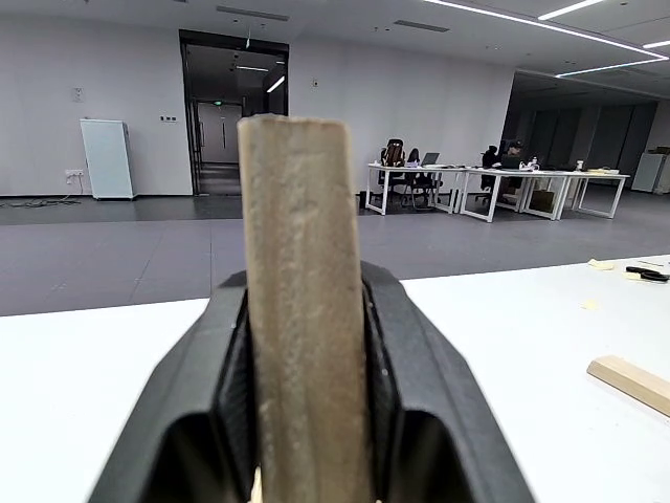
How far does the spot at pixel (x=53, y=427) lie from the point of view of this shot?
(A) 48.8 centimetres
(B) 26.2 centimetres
(B)
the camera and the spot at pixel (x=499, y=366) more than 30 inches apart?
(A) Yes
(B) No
(B)
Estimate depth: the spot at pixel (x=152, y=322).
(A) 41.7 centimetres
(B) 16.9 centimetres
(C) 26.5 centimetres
(A)
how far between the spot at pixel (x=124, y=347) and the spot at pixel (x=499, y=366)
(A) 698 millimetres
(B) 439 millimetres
(B)
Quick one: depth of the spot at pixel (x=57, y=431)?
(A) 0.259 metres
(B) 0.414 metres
(A)
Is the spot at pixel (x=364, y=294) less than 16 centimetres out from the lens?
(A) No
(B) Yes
(B)
